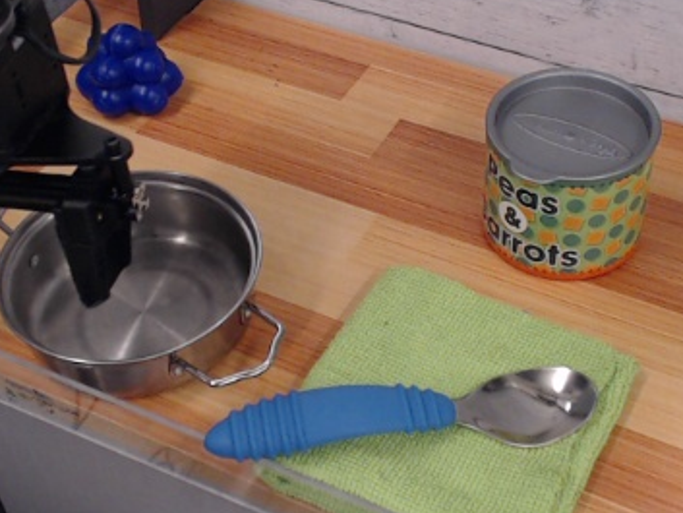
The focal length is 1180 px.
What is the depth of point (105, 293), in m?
0.425
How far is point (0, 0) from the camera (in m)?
0.383
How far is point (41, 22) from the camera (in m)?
0.403
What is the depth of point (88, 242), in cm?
40.6
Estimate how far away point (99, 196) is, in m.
0.403
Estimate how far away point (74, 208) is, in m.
0.397
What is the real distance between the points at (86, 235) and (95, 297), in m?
0.031
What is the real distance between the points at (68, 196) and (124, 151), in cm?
2.6
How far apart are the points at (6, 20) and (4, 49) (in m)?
0.013
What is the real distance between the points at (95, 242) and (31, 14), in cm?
8.0
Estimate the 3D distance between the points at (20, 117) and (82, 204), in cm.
3.6
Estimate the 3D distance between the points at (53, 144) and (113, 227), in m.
0.036
